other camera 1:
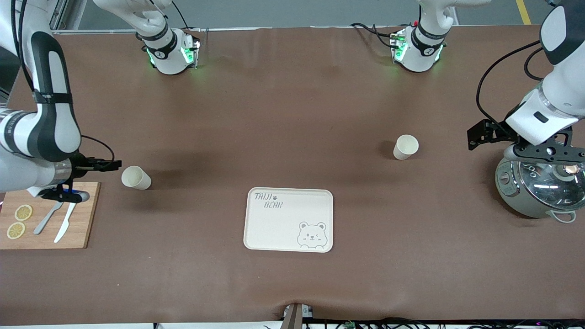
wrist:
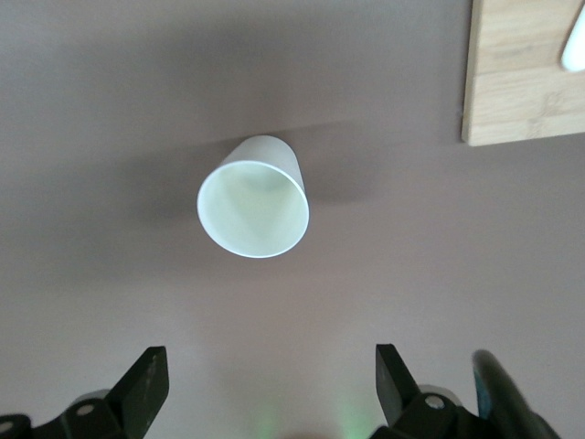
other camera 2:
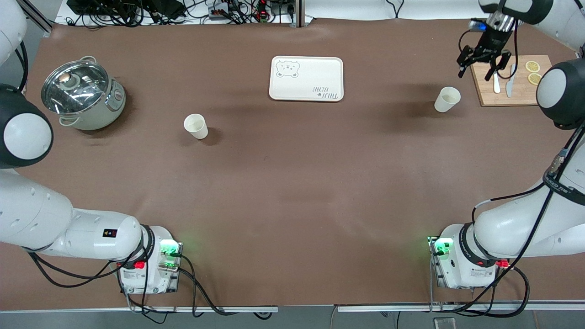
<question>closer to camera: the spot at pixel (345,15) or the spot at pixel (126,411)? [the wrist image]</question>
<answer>the spot at pixel (126,411)</answer>
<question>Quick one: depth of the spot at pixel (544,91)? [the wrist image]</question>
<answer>approx. 25.4 cm</answer>
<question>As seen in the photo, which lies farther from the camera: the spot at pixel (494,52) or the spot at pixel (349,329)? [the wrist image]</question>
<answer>the spot at pixel (349,329)</answer>
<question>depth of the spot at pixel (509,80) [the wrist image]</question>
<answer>approx. 25.0 cm</answer>
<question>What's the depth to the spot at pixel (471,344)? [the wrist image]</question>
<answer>approx. 42.2 cm</answer>
